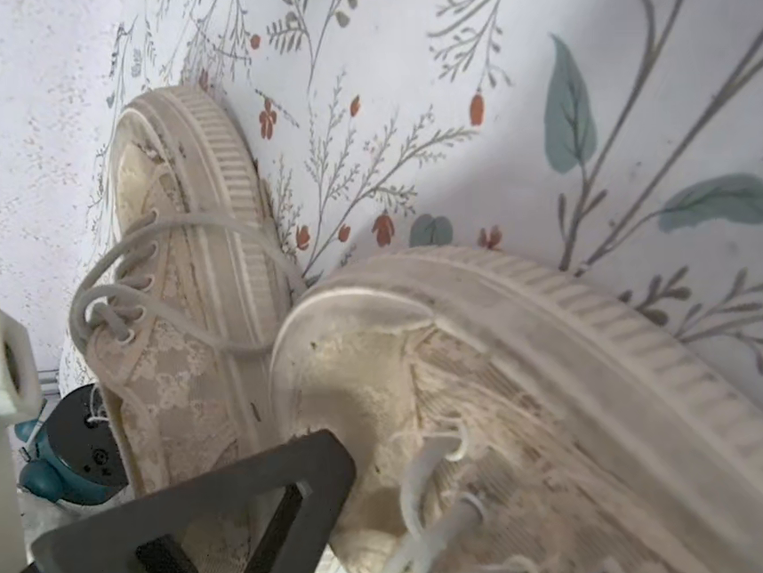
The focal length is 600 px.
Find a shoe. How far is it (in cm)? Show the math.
Pixel: (173, 331)
Edges: (69, 324), (276, 243)
Apparent size = √((276 - 69)² + (324 - 243)²) = 222 px
Physical size ≈ 9.9 cm
Depth = focal length · physical size / apparent size = 600 · 9.9 / 222 = 26.8 cm
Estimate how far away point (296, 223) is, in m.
0.270
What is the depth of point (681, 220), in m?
0.133
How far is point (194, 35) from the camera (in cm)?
34.8
